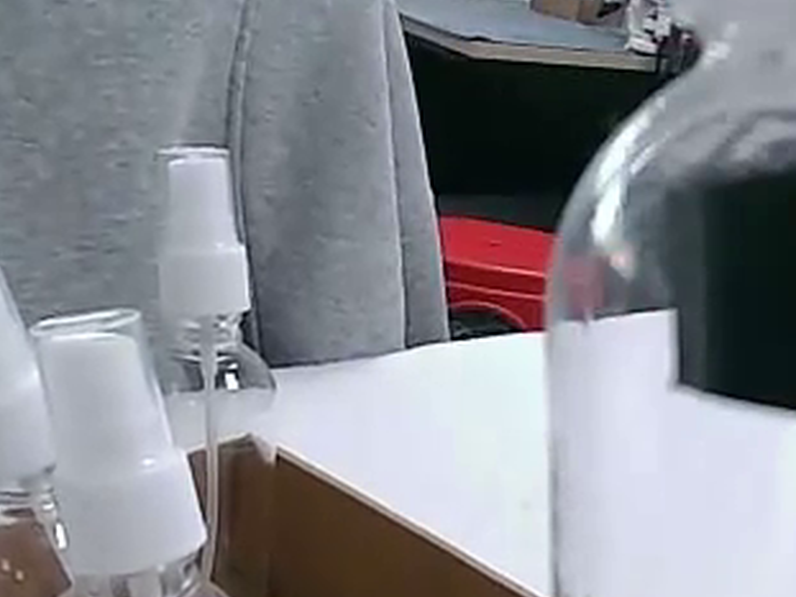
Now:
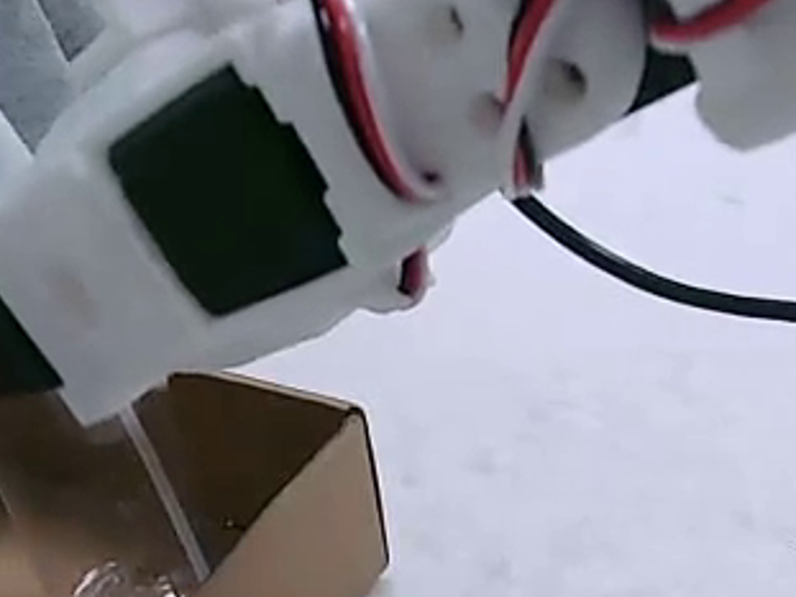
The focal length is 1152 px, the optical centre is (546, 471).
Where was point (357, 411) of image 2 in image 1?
out of view
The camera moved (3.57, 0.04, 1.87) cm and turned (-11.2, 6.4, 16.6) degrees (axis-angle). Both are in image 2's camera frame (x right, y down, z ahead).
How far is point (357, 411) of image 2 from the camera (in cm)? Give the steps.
In image 1: out of view, so can't triangulate
Estimated depth ≈ 27.1 cm
